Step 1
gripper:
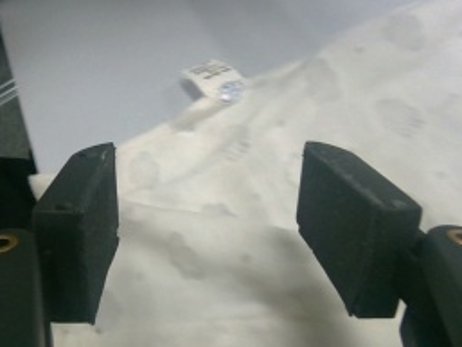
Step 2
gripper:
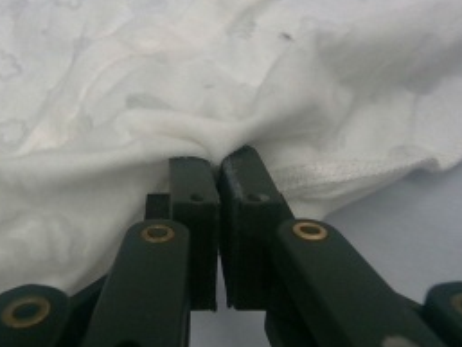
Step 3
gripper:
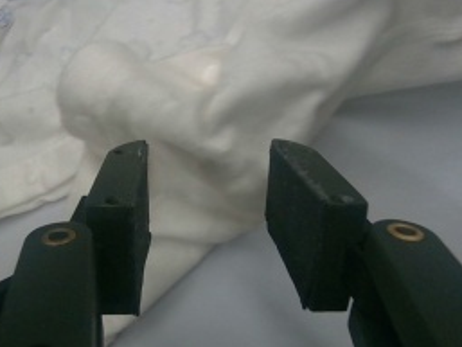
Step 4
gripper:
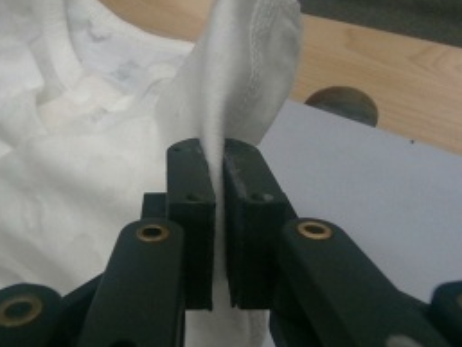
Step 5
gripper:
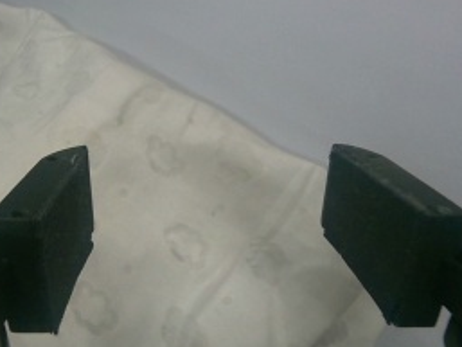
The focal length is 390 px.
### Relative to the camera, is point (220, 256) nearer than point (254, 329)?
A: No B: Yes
A

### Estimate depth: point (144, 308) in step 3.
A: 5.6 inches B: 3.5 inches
A

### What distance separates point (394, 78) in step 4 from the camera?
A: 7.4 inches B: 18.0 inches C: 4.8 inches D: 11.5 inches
D

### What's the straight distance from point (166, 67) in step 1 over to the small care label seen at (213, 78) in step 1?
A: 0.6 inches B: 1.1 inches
B

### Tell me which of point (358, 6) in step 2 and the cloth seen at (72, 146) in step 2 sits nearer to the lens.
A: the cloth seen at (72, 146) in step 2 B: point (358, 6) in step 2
A

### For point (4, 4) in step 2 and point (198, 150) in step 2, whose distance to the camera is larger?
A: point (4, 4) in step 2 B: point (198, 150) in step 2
A

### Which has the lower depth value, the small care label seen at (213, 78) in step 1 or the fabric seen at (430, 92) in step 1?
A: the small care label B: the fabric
B

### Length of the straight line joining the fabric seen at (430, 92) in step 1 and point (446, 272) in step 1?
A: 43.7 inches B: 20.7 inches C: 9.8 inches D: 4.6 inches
D

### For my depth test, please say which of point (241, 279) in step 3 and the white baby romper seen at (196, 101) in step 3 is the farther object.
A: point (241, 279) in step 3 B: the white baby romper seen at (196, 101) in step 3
A

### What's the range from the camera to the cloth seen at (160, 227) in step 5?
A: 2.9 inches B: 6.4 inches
B

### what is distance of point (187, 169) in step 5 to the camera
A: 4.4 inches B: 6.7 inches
B

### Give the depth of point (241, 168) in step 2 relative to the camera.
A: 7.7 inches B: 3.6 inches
B

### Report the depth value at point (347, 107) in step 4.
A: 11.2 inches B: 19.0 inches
A

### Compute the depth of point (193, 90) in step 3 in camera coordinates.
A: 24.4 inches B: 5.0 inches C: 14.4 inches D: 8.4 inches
B

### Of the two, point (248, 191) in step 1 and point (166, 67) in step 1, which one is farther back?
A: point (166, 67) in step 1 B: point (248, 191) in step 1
A

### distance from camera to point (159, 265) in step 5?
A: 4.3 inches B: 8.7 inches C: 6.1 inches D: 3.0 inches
C

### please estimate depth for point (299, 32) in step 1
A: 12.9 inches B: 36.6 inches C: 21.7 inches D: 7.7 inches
D

